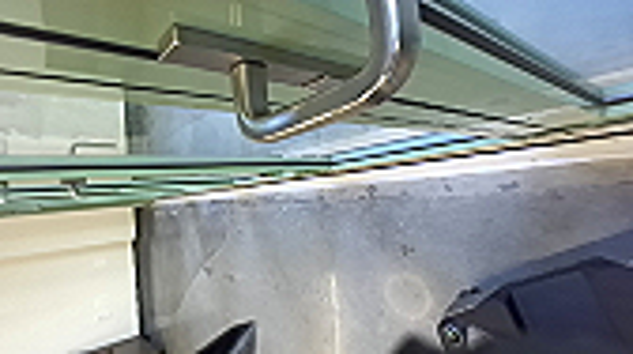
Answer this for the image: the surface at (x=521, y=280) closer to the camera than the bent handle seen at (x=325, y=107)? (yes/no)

no

